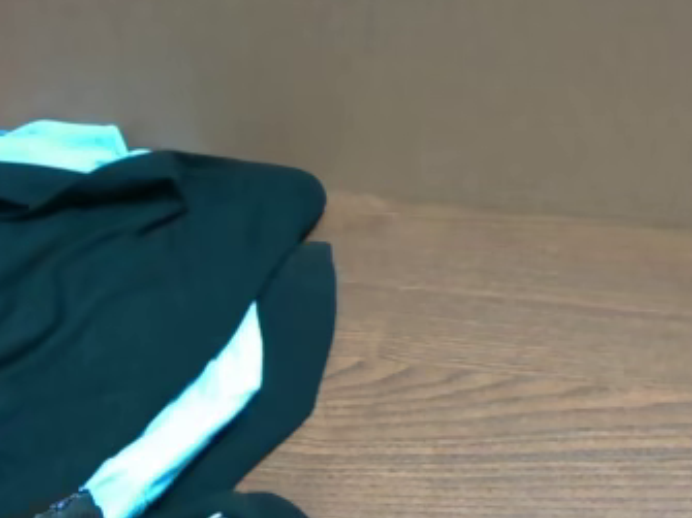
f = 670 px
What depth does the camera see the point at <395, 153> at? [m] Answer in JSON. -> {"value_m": 0.599}
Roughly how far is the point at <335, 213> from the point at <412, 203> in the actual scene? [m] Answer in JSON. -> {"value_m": 0.074}
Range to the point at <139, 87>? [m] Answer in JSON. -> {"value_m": 0.608}
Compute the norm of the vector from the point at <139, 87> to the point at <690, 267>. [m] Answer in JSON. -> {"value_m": 0.489}
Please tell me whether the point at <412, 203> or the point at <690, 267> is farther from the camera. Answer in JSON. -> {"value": "point at <412, 203>"}
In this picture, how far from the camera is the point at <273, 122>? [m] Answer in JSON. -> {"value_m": 0.604}
